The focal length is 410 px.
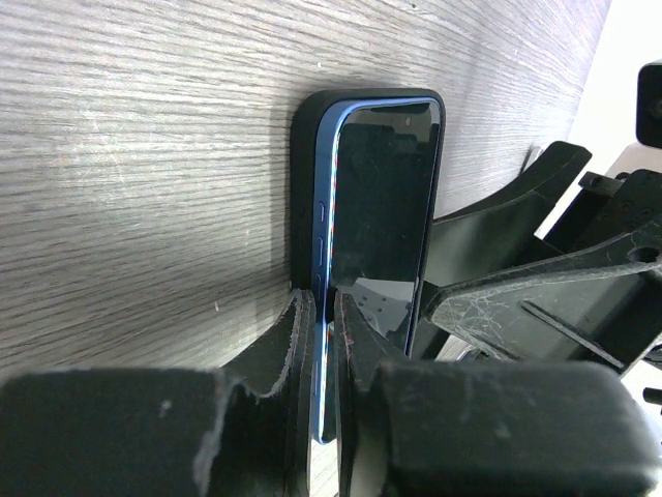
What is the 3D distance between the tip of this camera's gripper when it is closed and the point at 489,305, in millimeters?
63

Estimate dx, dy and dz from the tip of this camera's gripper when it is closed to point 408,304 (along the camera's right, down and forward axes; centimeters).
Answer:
(3.9, 0.8, 4.4)

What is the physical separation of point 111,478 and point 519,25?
1.088ft

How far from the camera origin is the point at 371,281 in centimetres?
16.2

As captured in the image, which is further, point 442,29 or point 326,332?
point 442,29

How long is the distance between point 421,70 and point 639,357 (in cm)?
14.9

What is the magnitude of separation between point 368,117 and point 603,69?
61.9cm

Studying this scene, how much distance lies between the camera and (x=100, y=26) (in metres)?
0.080

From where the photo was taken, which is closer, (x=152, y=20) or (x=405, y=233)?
(x=152, y=20)

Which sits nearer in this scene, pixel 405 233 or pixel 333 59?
pixel 333 59

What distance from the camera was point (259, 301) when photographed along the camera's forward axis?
14.4 cm

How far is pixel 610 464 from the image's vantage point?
0.097 ft

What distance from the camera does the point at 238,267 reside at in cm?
13.0

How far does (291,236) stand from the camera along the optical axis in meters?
0.146

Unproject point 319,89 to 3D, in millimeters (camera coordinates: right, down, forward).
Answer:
(-4, -54, 136)

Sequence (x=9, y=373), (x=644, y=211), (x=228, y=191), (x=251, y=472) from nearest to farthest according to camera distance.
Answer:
1. (x=251, y=472)
2. (x=9, y=373)
3. (x=228, y=191)
4. (x=644, y=211)

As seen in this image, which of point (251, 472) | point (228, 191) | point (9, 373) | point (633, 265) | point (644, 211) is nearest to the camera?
point (251, 472)

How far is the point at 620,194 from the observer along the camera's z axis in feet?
0.622

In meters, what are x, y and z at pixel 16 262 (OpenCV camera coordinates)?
(-0.063, 0.002, 0.080)

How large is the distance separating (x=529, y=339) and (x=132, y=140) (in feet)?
0.510

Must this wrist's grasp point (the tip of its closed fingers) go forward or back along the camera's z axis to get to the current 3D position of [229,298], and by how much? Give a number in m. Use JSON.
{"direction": "back", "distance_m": 0.018}

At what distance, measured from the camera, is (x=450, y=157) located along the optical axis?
0.245m

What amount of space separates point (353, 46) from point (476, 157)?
0.554ft

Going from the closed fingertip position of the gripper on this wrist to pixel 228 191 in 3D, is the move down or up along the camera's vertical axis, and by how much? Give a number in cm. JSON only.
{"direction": "up", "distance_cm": 3.6}

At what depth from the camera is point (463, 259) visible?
0.691 feet

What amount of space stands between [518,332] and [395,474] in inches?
5.75

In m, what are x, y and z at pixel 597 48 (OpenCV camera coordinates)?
(0.367, -0.280, 0.556)
